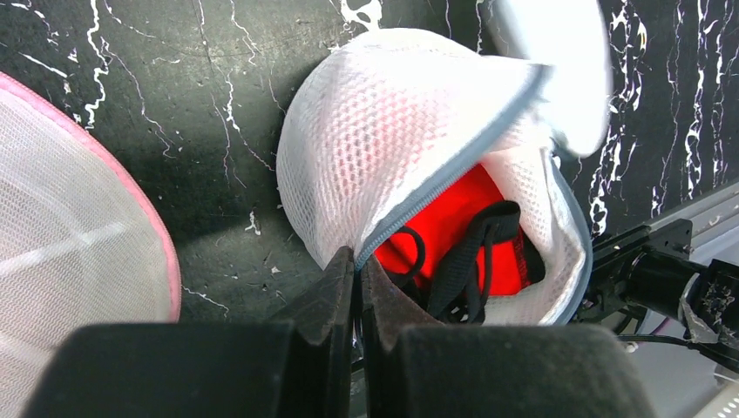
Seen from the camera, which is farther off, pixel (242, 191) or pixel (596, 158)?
Pixel (596, 158).
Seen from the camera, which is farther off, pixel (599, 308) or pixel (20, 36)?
Pixel (599, 308).
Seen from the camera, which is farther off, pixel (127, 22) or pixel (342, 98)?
Pixel (127, 22).
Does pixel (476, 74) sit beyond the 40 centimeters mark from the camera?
No.
